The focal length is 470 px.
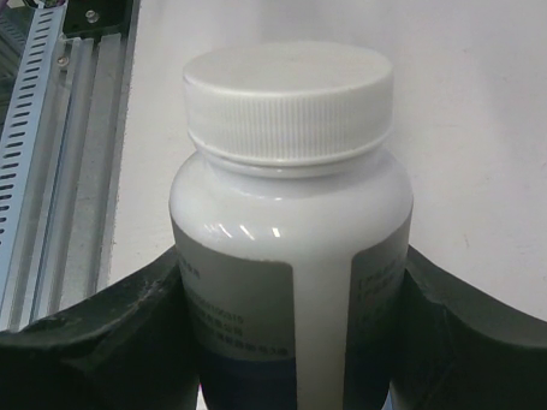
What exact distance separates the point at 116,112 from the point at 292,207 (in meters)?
0.390

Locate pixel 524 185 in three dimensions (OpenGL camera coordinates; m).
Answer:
(0.182, 0.014, -0.328)

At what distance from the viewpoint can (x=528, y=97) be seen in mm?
354

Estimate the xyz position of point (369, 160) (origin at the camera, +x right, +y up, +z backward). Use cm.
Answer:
(1.8, 0.8, -8.7)

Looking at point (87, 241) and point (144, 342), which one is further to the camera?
point (87, 241)

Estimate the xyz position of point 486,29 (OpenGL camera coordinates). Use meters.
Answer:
(0.185, 0.152, -0.388)

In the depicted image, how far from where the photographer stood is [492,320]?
0.249 feet

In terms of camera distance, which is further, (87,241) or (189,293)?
(87,241)

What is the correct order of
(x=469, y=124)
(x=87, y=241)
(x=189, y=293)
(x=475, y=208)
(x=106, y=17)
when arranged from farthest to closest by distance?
(x=106, y=17), (x=87, y=241), (x=469, y=124), (x=475, y=208), (x=189, y=293)

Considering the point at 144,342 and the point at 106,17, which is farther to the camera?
the point at 106,17

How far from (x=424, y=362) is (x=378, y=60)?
0.191ft

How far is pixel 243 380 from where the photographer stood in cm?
10.4

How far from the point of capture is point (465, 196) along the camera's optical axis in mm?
334

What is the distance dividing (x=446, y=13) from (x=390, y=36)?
5.6cm

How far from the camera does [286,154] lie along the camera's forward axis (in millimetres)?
80

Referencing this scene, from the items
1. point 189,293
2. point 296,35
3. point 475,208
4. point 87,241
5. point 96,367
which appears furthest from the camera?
point 296,35

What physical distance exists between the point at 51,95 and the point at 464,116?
0.383 meters

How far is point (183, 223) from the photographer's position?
9.6cm

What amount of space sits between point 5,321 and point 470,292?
380 millimetres

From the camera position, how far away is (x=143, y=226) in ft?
1.242

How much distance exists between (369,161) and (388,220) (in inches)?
0.48

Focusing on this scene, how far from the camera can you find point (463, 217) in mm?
329

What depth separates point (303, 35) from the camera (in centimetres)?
42.5
